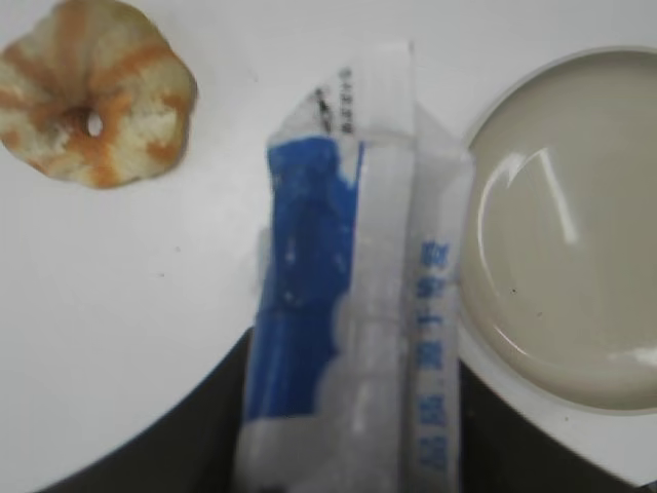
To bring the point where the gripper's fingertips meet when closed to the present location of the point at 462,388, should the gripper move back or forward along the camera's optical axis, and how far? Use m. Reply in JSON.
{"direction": "back", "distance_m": 0.030}

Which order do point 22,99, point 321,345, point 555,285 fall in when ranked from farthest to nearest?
point 555,285 > point 22,99 > point 321,345

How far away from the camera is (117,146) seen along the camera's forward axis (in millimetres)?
265

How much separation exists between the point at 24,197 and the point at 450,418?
295 mm

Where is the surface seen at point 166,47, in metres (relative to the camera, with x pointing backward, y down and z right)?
(-0.275, -0.100, -0.089)

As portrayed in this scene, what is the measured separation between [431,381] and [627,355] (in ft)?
0.865

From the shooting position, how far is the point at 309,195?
0.247 ft

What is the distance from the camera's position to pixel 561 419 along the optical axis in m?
0.311

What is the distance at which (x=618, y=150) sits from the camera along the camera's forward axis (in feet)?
0.962

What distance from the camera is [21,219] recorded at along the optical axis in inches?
11.57

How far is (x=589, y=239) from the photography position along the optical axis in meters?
0.294

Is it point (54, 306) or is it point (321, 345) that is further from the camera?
point (54, 306)

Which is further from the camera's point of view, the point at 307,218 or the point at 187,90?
the point at 187,90

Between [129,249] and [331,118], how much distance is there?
24.9cm

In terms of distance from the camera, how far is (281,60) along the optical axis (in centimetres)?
30.4

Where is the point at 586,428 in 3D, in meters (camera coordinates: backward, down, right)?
(-0.312, 0.121, 0.156)

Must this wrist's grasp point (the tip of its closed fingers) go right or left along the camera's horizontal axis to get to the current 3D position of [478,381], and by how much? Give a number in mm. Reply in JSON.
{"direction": "right", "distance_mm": 25}

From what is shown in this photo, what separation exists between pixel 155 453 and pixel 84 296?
0.255 meters

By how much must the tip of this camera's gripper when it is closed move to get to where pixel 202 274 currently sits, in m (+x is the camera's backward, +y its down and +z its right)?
(-0.179, -0.007, -0.079)

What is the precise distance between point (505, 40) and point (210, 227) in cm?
21.2

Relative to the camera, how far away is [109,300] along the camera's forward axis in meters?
0.296

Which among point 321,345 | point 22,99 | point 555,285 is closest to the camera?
point 321,345

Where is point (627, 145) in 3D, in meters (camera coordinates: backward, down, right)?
(-0.293, -0.050, 0.171)

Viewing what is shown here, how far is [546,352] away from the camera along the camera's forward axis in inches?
11.44

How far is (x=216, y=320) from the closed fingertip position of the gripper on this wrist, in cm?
19.4

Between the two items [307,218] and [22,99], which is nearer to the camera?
[307,218]

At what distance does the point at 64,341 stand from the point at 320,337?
10.79 inches
